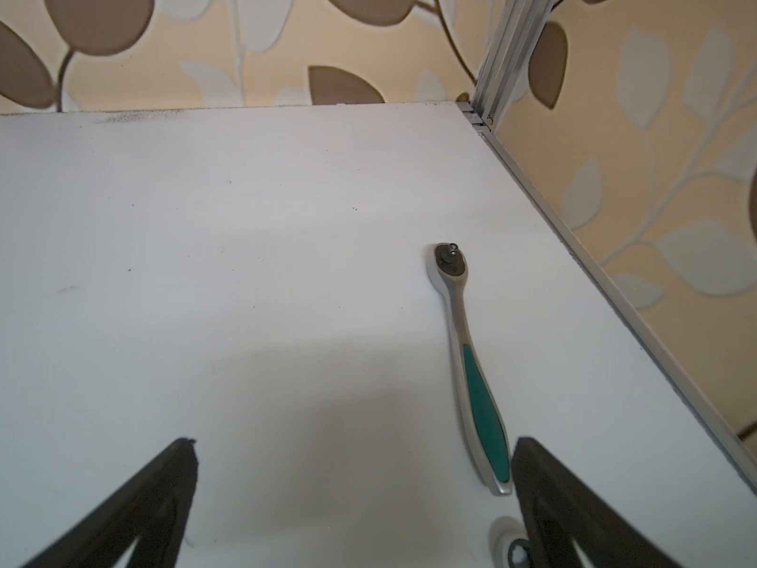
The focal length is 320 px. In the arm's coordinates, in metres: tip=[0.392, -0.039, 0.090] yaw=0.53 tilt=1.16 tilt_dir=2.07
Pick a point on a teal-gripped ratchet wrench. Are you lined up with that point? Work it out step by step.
Teal-gripped ratchet wrench: at (467, 354)
Where the gripper would land if it went straight down: (337, 506)
Gap right in the picture ≈ 0.087 m
Gap up in the picture ≈ 0.083 m
Picture right, in the arm's axes = (cos(yaw), sin(yaw)) = (cos(0.53), sin(0.53)) = (0.863, 0.506)
Picture up, in the arm's axes = (-sin(yaw), cos(yaw)) = (-0.506, 0.863)
Move = gap right × picture right + gap up × picture up = 0.087 × (0.863, 0.506) + 0.083 × (-0.506, 0.863) = (0.033, 0.116) m
Target = tip + move = (0.392, -0.039) + (0.033, 0.116) = (0.425, 0.077) m
Distance to move = √(0.033² + 0.116²) = 0.121 m
Lined up (within 0.02 m)? 0.121 ≥ 0.02, so no
